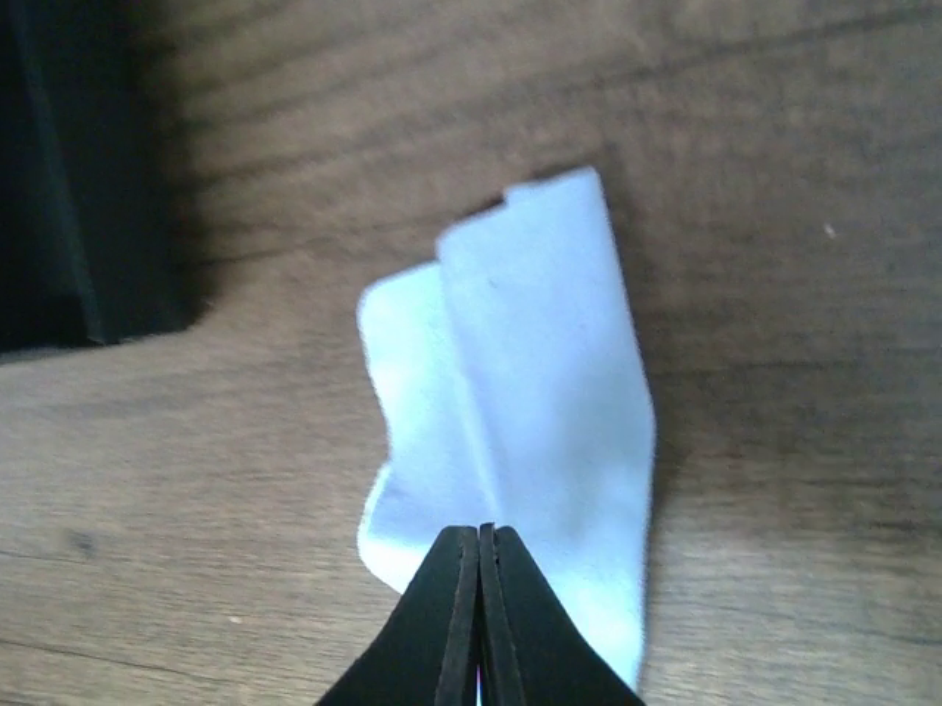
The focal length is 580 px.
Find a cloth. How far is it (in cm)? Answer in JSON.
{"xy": [505, 368], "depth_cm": 12.4}
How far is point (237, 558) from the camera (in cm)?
17.9
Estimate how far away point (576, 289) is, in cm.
11.6
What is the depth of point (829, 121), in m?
0.104
